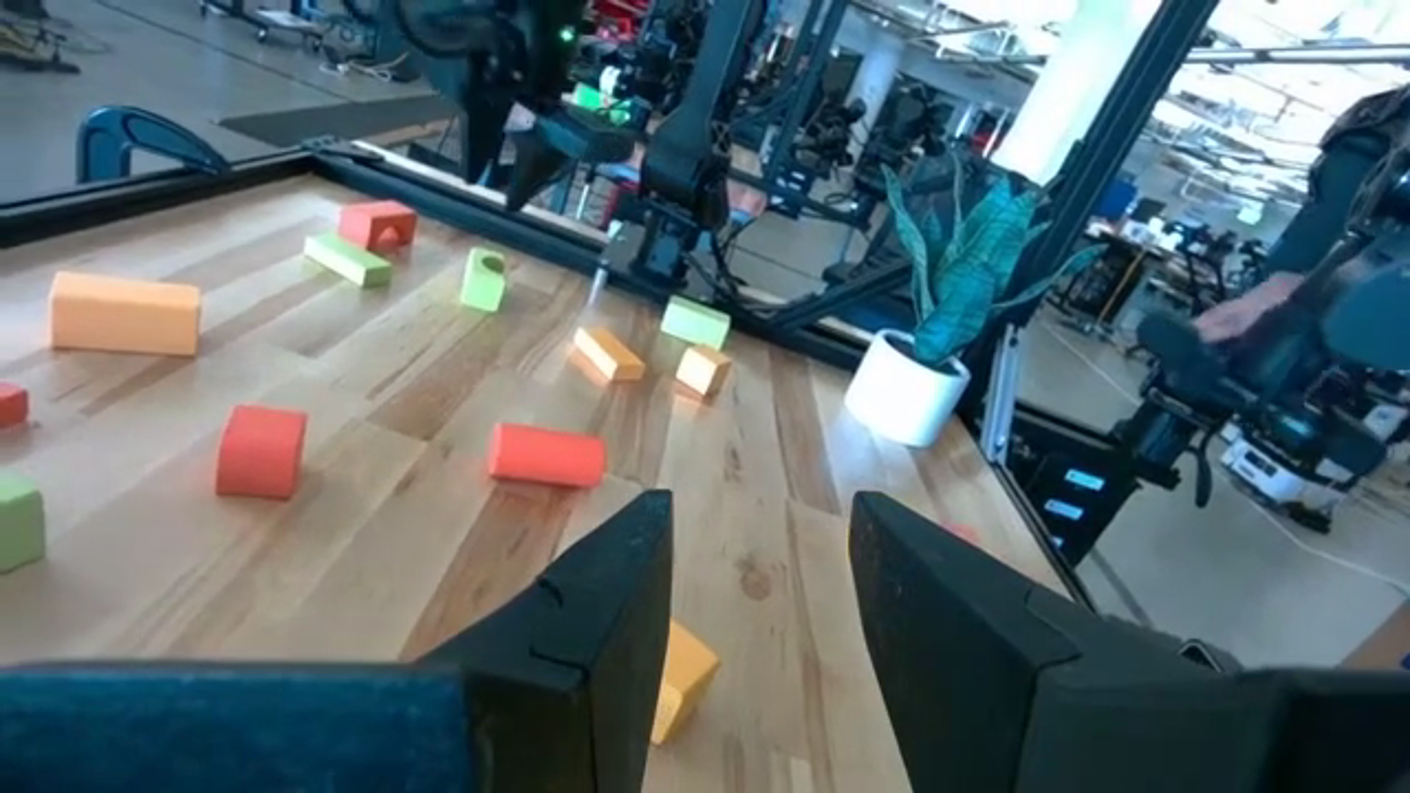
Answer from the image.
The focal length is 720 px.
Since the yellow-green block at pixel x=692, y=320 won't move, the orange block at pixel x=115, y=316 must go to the right in the image to meet it.
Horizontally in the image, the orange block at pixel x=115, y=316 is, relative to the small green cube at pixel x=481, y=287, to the left.
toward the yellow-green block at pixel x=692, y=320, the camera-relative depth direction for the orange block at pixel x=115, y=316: farther
